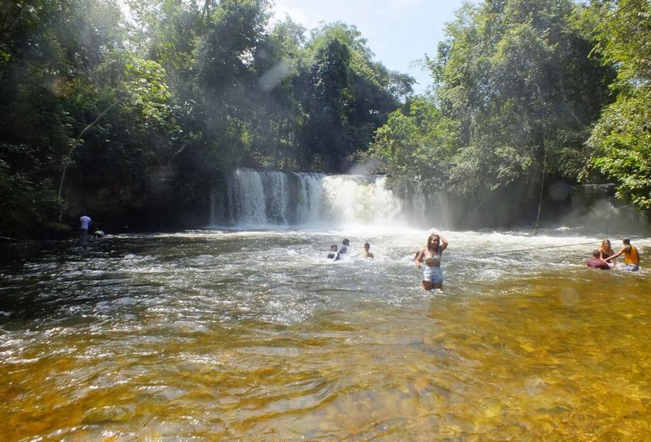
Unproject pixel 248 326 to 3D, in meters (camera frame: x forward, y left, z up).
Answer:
(4.82, 1.00, -1.37)

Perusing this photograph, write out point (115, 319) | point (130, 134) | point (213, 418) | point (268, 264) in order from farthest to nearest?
point (130, 134) → point (268, 264) → point (115, 319) → point (213, 418)

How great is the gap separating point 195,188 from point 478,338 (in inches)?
826

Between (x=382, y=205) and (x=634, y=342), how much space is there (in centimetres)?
2012

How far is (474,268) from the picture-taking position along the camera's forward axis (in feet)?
30.7

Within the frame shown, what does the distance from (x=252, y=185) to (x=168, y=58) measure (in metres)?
9.67

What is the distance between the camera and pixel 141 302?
19.5 ft

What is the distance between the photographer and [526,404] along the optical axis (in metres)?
2.98

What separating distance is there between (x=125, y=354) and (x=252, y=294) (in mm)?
2762

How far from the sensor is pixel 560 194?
20.7 meters

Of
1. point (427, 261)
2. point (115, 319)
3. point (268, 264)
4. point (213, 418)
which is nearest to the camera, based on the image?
point (213, 418)

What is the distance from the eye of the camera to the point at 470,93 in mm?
20500

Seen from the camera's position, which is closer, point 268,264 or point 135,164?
point 268,264

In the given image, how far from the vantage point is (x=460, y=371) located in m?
3.55

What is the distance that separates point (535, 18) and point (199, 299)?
21852 millimetres

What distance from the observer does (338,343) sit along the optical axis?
4.24 metres

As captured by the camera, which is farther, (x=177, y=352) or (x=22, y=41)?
(x=22, y=41)

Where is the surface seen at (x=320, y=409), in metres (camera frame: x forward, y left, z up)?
(2.90, 0.04, -1.47)

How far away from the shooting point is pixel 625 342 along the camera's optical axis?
4.24m

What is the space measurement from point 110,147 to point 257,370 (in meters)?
16.9

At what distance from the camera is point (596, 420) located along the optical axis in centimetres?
278

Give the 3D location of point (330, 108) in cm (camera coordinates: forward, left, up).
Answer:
(3662, -50, 1106)

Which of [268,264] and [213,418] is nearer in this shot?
[213,418]
